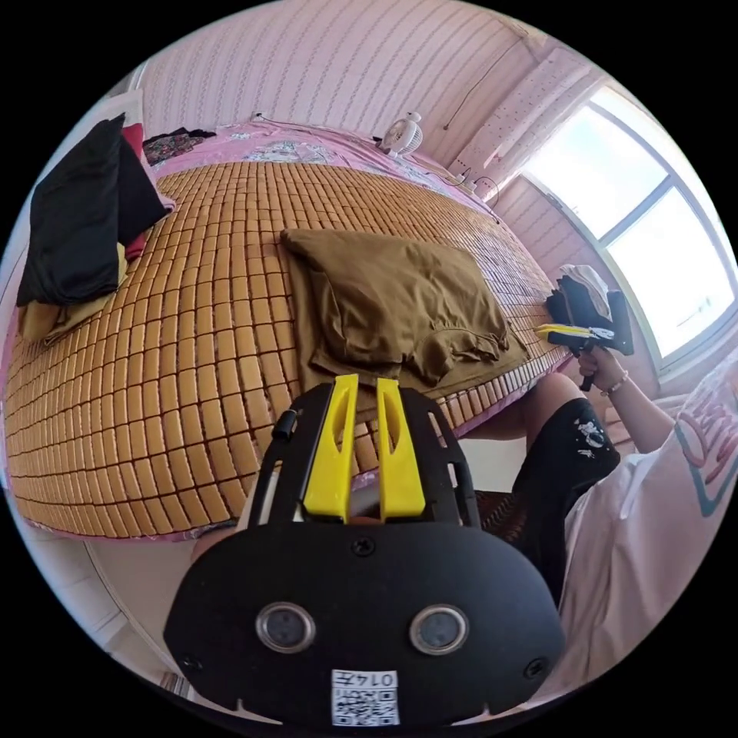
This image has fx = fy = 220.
**Question:** Depth to pixel (335, 401), please. A rough figure will do.
**Answer:** approx. 100 mm

**Question:** Distance of pixel (309, 451) from the lens? A rough figure will do.
**Answer:** approx. 76 mm

**Question:** Which of these is closer to the viewer: pixel (296, 344) or pixel (513, 241)?
**Answer:** pixel (296, 344)

**Question:** Say how much deeper pixel (493, 221) sits than pixel (542, 468). A rough figure will do.
**Answer:** approx. 535 mm

**Question:** Depth estimate for pixel (310, 383), please. A rough figure will do.
**Answer:** approx. 218 mm

**Question:** Determine the distance from pixel (310, 383) to pixel (513, 241). A rough figure will do.
**Answer:** approx. 1172 mm

